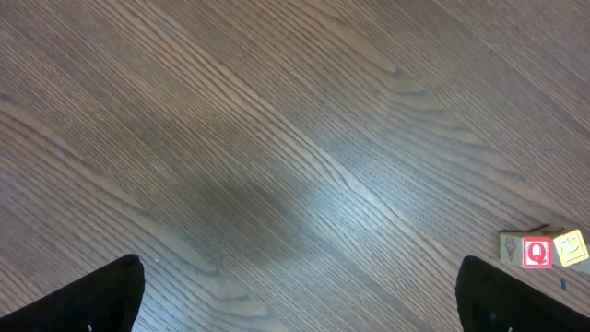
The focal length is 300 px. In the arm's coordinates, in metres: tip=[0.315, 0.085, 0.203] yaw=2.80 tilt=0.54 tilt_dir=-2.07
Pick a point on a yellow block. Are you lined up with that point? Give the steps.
Yellow block: pixel (570, 245)
Spot straight below the gripper: (276, 216)
Gap right in the picture ≈ 0.290 m
Gap up in the picture ≈ -0.027 m
Picture right, in the arm's axes = (cos(yaw), sin(yaw)) = (cos(2.80), sin(2.80)) = (-0.942, 0.335)
Picture up, in the arm's axes = (-sin(yaw), cos(yaw)) = (-0.335, -0.942)
Move = gap right * picture right + gap up * picture up = 0.290 * (-0.942, 0.335) + (-0.027) * (-0.335, -0.942) = (-0.264, 0.123) m
Goal = tip + move = (0.315, 0.085) + (-0.264, 0.123) = (0.051, 0.208) m
Length of the move = sqrt((-0.264)^2 + 0.123^2) = 0.291 m
Lined up (within 0.02 m)? 0.291 >= 0.02, so no
